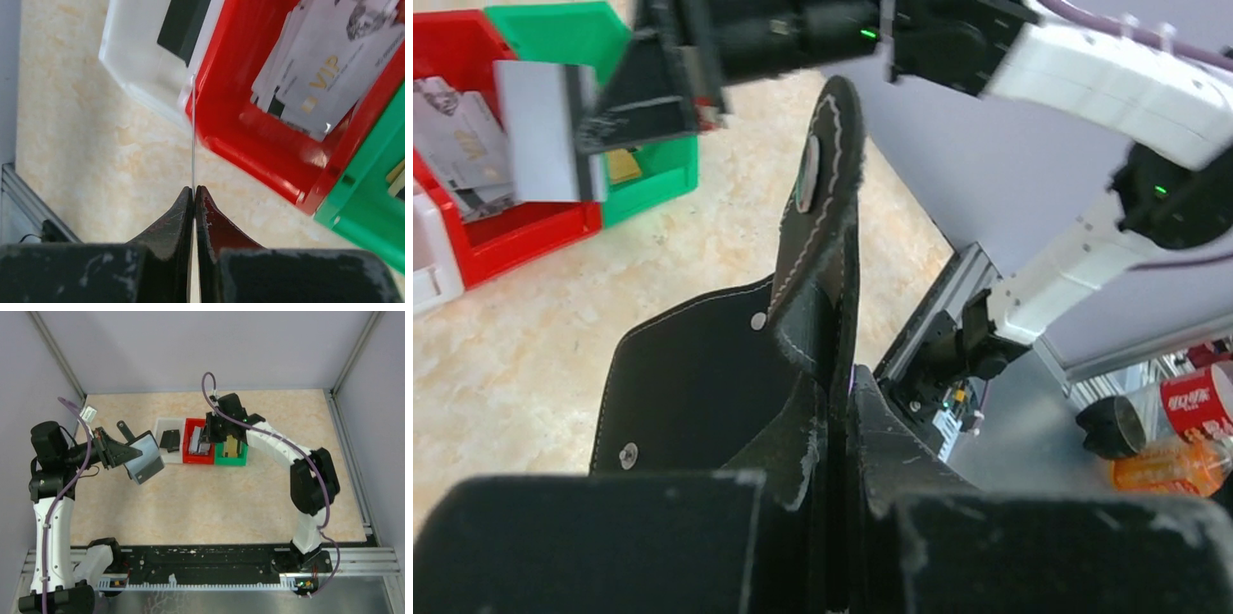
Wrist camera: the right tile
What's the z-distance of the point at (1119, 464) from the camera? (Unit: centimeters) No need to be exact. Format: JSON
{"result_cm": 93}
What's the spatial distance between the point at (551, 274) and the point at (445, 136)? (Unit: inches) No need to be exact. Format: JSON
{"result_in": 5}
